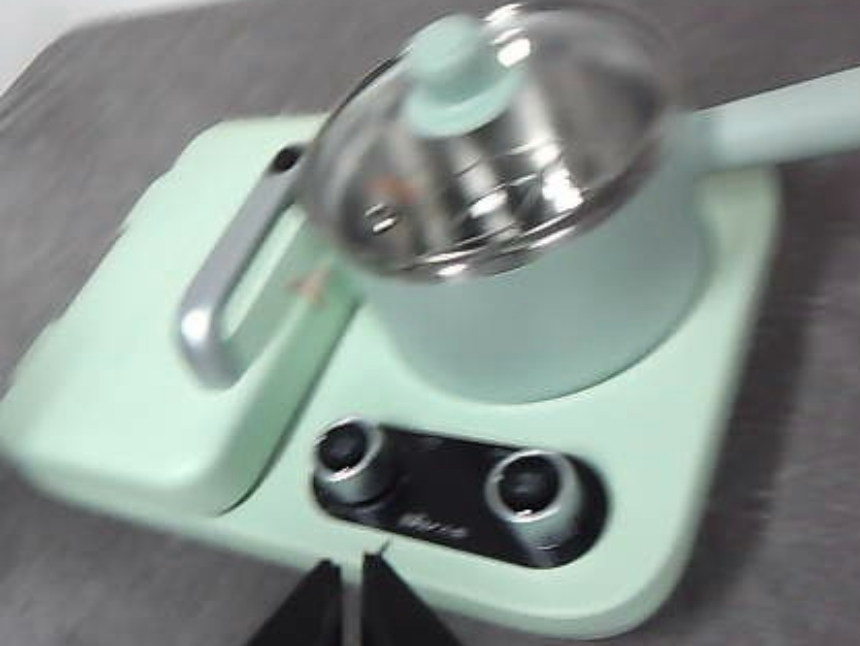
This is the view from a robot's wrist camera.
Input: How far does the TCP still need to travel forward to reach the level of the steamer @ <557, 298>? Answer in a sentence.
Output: The approach depth from the fingertips to the steamer @ <557, 298> is about 22.9 cm.
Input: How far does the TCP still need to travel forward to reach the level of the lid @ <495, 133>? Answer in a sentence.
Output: The approach depth from the fingertips to the lid @ <495, 133> is about 29.2 cm.
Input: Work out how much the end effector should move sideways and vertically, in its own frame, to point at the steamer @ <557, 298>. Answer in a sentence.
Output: Move the gripper 7.9 cm to the right and 3.0 cm down.
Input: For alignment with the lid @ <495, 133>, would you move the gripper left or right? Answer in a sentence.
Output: The side of the gripper that the lid @ <495, 133> is on is the right.
